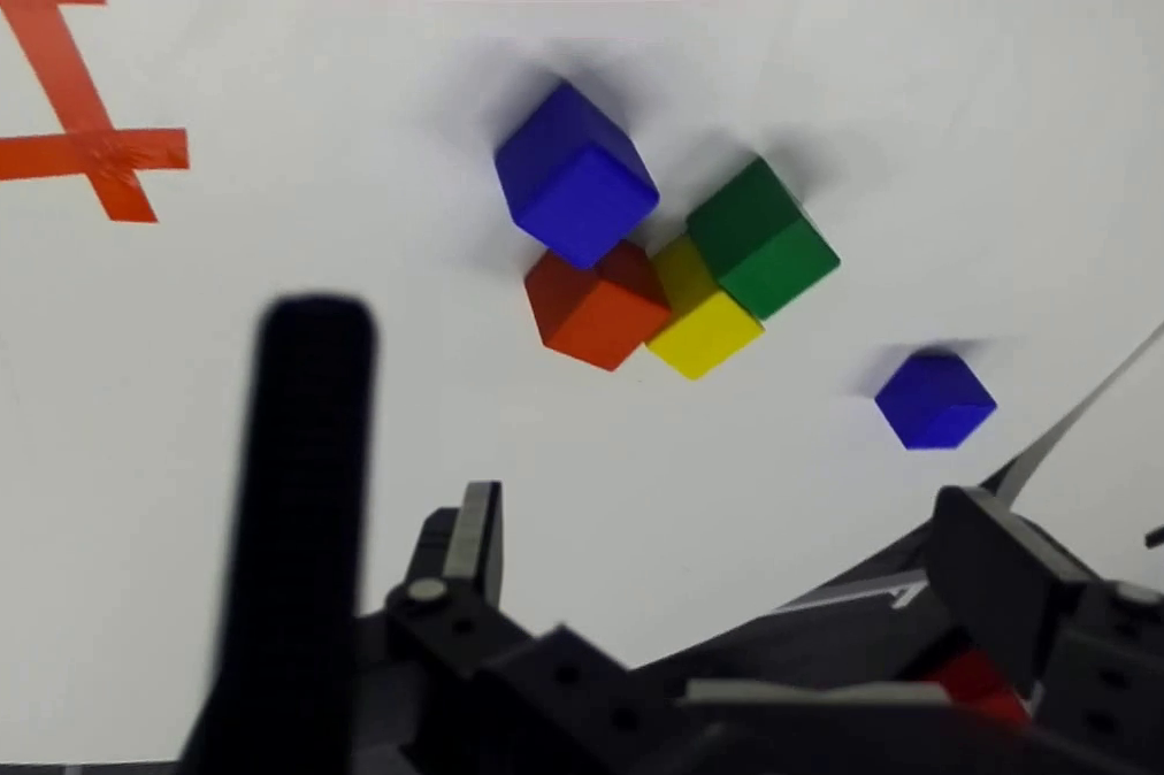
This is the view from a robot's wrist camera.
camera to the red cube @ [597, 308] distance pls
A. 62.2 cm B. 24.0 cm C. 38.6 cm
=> C
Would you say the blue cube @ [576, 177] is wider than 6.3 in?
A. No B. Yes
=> A
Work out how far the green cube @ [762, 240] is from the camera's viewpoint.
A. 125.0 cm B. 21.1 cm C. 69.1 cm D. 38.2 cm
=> D
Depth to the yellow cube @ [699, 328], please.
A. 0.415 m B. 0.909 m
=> A
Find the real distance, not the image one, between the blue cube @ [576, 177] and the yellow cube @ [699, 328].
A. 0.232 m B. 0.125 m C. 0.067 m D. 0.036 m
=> B
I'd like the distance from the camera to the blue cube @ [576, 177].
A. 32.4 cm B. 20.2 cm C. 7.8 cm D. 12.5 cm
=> A
